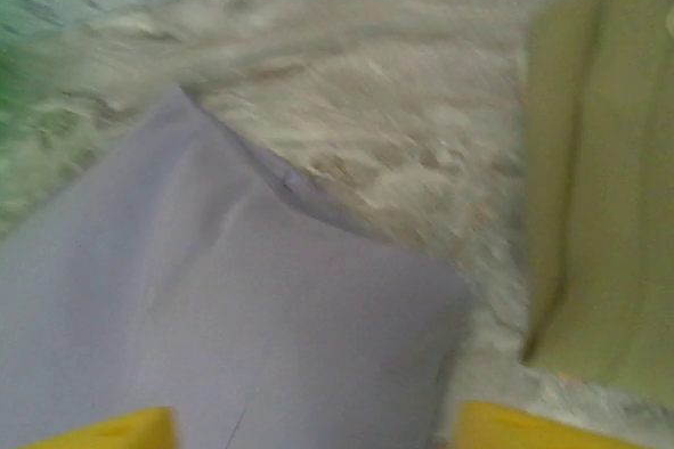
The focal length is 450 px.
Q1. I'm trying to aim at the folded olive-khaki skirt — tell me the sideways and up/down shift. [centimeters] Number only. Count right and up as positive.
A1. [+10.8, +2.2]

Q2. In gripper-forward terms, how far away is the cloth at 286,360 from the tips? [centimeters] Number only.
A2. 13.9

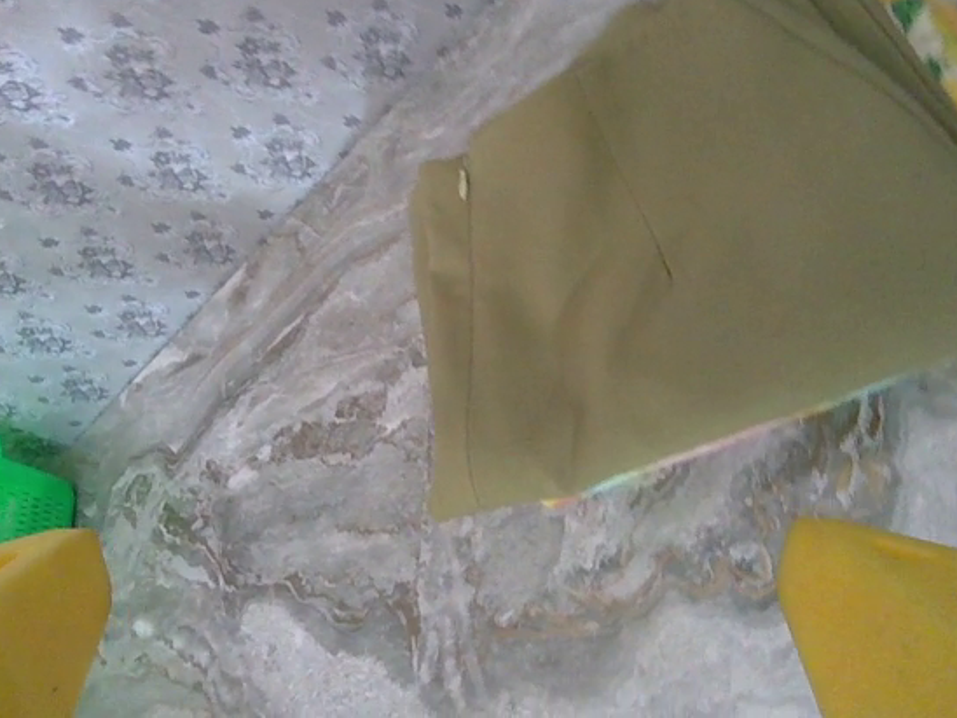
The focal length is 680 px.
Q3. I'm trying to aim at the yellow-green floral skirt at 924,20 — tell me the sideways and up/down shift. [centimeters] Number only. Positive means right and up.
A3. [+18.0, +5.9]

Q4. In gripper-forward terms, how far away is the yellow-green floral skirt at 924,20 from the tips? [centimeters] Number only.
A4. 19.9

